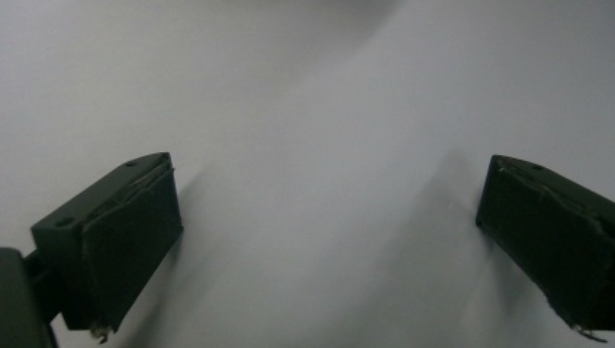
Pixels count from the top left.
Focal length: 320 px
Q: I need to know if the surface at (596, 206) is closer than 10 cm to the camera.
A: yes
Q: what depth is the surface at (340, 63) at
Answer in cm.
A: 12.5
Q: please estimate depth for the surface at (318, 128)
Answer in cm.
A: 11.3
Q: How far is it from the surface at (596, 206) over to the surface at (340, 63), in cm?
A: 9.2
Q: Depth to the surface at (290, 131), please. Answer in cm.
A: 11.2
